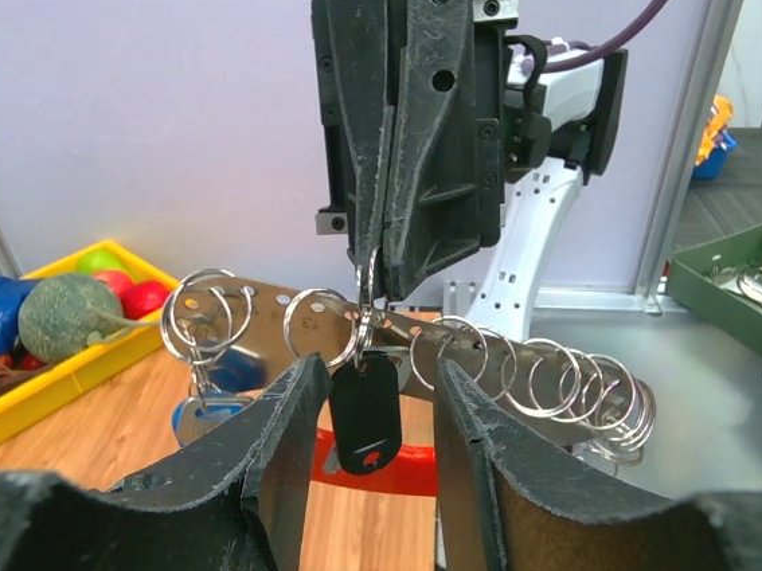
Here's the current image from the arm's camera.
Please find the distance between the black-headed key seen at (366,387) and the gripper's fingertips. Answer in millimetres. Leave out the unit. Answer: 15
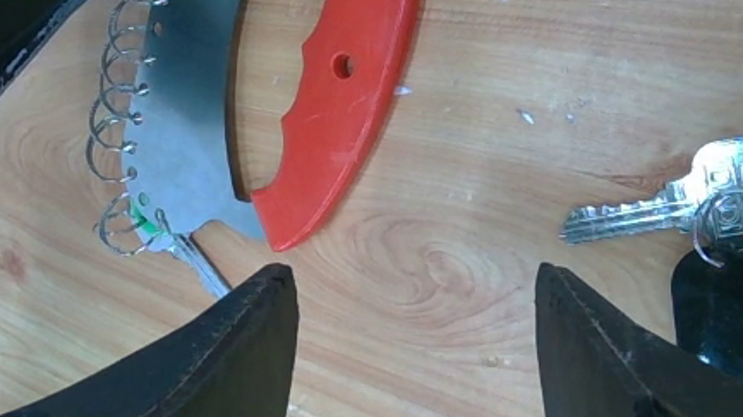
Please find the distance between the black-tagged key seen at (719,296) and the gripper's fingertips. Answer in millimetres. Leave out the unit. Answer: 72
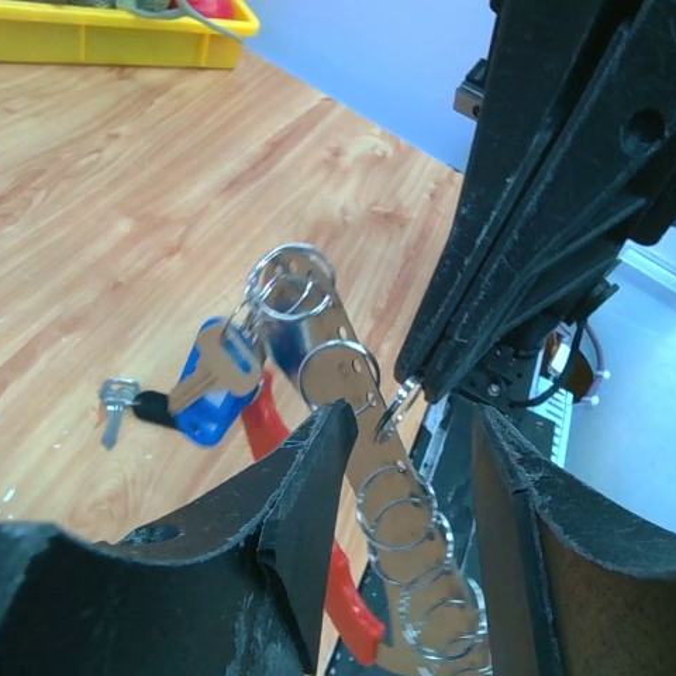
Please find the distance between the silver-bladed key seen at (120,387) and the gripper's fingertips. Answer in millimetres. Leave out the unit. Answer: 330
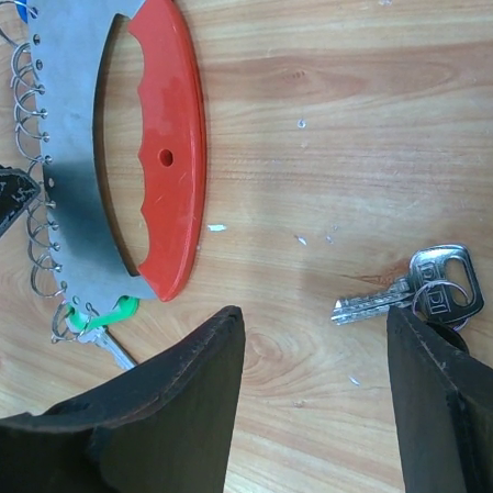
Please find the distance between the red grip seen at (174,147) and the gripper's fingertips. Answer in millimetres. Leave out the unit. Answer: 83
